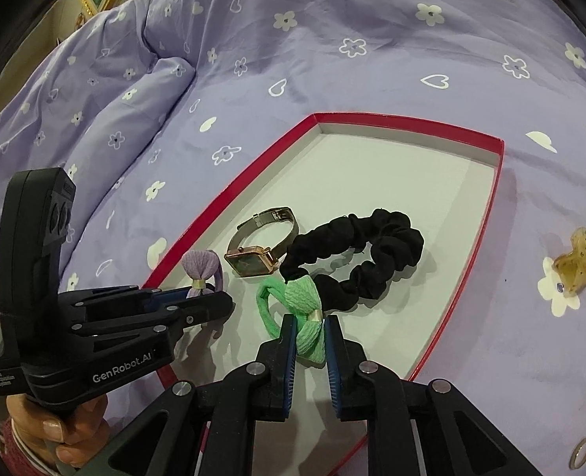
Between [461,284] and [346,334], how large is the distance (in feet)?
0.23

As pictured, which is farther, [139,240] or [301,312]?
[139,240]

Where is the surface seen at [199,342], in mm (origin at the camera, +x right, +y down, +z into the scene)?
(-72, 78, 163)

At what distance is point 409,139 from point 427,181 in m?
0.06

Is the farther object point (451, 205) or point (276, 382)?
point (451, 205)

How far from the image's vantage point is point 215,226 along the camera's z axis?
0.23 m

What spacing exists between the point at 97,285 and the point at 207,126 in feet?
1.05

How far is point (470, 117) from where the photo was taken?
172 mm

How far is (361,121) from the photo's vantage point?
227 millimetres

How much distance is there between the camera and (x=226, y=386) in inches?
2.53

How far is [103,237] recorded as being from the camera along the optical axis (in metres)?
0.35

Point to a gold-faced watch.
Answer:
[257, 244]

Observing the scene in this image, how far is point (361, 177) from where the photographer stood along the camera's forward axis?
19.9 centimetres

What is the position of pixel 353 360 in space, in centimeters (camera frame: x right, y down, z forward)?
(2.2, 4.5, 7.9)

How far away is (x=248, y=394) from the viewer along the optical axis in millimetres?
61

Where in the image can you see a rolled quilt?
[84,107]

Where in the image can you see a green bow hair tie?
[301, 315]

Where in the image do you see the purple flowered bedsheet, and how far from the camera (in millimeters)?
(340, 67), 286 millimeters

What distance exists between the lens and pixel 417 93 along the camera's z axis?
0.704ft

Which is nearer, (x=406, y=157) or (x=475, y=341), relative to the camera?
(x=475, y=341)

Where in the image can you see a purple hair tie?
[202,270]

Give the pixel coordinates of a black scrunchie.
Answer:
(364,256)
